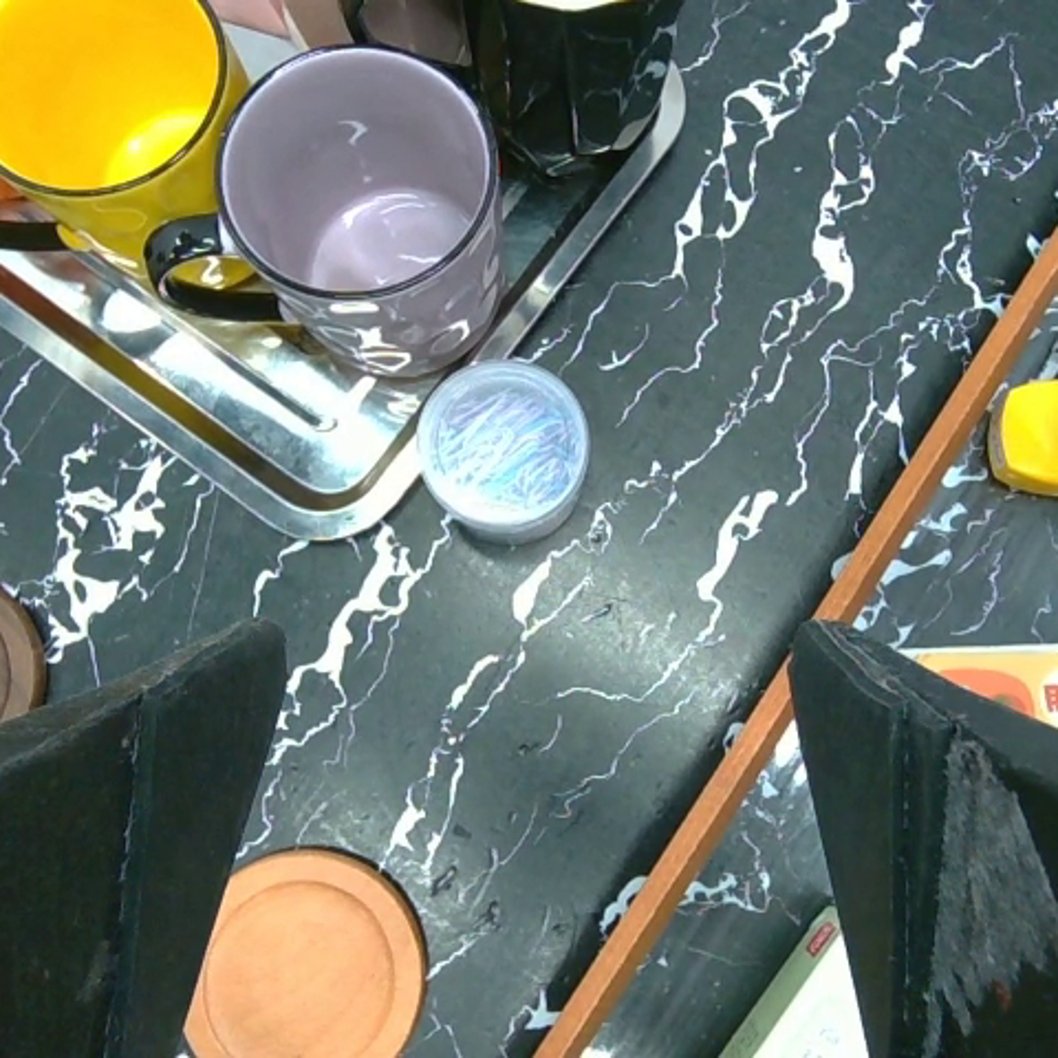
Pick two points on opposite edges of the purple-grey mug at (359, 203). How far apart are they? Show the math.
Actual size ≈ 9.2 cm
Opposite edges: (219, 156), (499, 250)
Apparent size = √((499 − 219)² + (250 − 156)²) = 295 px
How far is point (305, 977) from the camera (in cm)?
31.6
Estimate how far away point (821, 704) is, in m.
0.133
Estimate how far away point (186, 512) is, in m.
0.345
